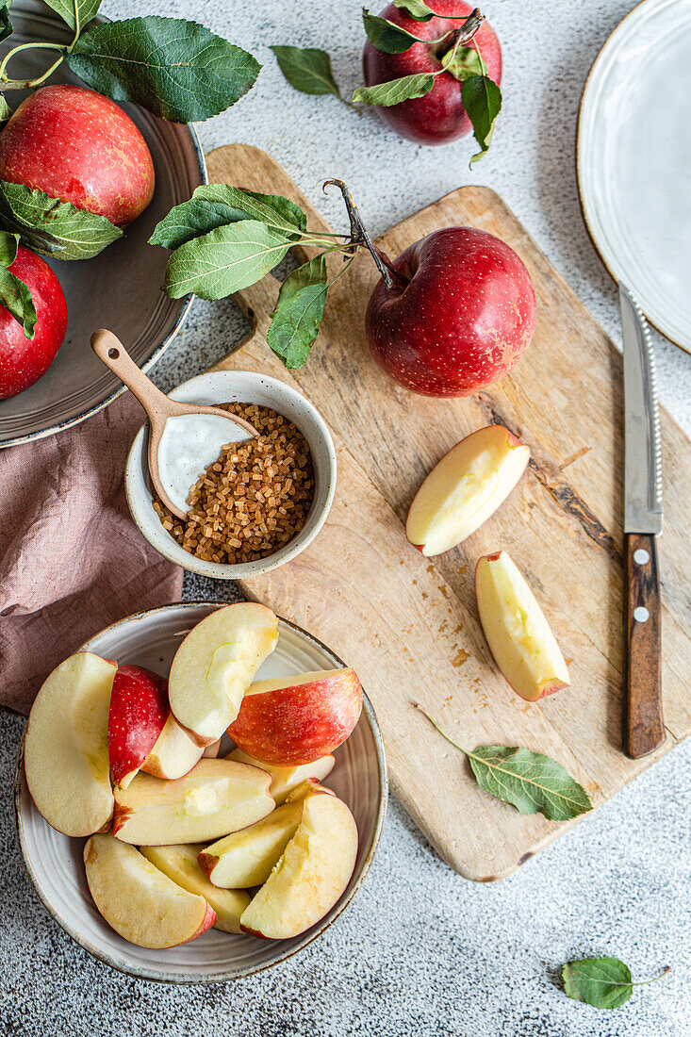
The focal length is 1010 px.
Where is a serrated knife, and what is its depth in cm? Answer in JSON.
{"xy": [640, 529], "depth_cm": 47.4}
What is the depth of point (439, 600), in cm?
47.8
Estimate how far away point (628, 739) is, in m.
0.471
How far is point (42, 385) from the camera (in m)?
0.432
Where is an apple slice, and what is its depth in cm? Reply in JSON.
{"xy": [72, 746], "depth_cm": 42.8}
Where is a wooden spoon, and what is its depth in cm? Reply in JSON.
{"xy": [178, 434], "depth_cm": 44.9}
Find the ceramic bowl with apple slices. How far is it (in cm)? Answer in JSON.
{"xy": [205, 792], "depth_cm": 43.9}
